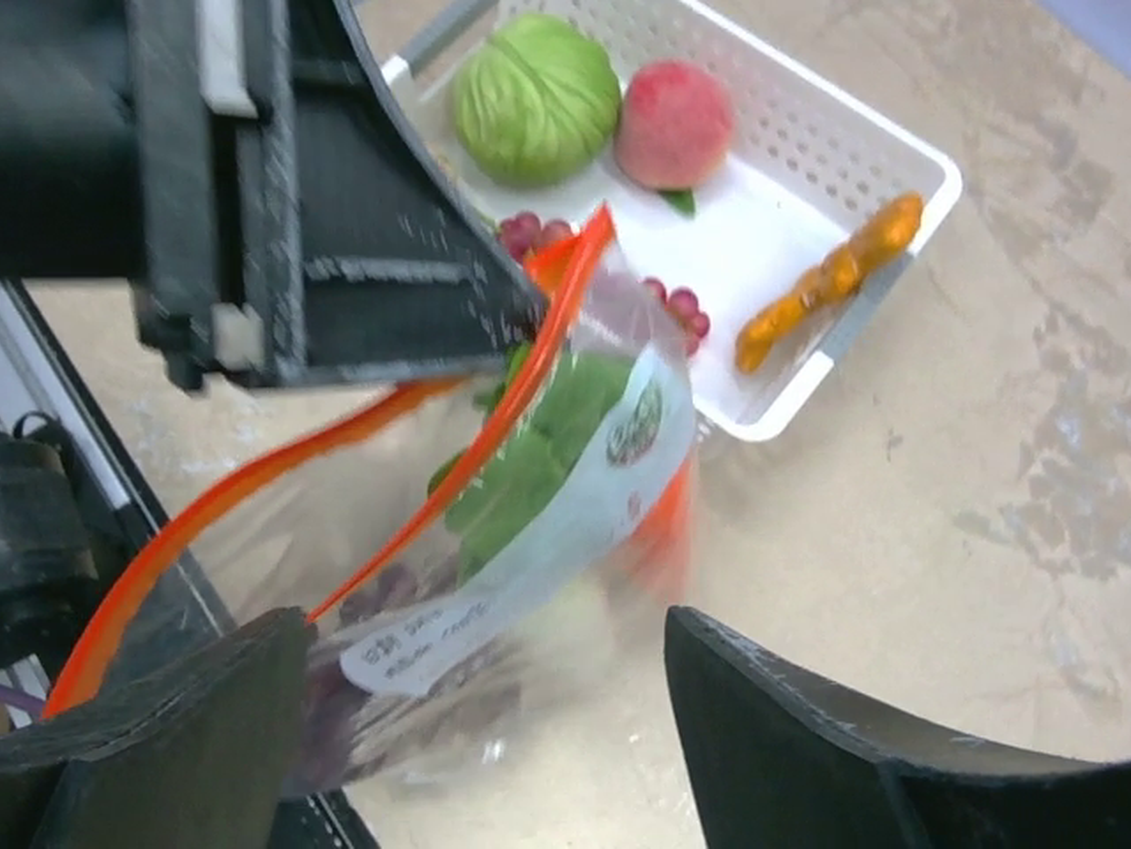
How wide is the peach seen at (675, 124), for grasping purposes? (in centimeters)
6.9
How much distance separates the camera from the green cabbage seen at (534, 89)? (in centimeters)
43.4
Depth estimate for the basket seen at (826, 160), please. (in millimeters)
468
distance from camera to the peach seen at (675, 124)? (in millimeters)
451
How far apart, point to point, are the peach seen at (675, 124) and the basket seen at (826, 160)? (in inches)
3.9
